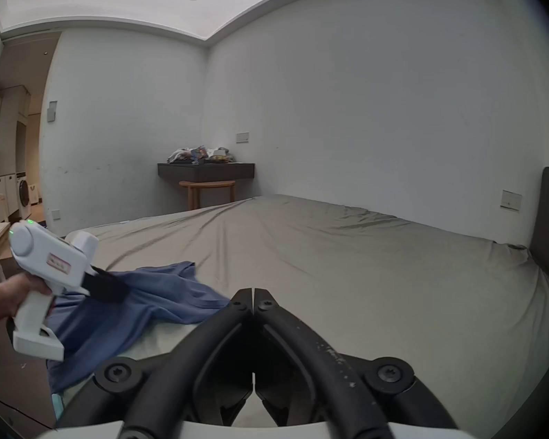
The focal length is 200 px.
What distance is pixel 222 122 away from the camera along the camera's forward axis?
6.295ft

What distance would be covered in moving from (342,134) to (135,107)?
2033 millimetres

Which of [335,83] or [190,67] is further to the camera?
[190,67]

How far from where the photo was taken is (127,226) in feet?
2.38

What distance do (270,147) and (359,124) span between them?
77.8 centimetres

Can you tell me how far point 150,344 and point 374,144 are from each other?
4.487ft

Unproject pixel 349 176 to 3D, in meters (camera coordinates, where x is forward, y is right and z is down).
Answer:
(1.236, 0.506, -0.281)

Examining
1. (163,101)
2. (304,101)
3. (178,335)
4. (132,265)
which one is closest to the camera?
(178,335)

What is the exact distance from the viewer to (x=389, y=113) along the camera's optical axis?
3.170ft

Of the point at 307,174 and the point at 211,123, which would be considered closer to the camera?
the point at 307,174

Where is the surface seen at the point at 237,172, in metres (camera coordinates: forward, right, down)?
(1.630, -0.319, -0.400)

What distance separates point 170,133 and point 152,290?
213.6 centimetres

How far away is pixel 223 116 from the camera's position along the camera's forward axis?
189.0 centimetres

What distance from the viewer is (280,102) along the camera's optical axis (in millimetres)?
1432

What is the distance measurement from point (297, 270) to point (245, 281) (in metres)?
0.15

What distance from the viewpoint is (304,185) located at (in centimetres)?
147.2

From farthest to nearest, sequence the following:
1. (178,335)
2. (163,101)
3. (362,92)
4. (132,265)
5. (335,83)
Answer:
1. (163,101)
2. (335,83)
3. (362,92)
4. (132,265)
5. (178,335)

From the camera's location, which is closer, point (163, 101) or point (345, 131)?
point (345, 131)

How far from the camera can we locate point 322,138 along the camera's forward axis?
129.7cm

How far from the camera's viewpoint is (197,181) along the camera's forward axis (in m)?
1.37

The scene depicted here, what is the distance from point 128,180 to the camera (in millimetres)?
1655

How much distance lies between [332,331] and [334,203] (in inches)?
43.77

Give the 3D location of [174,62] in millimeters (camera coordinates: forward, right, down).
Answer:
(1624, -1159, -1871)
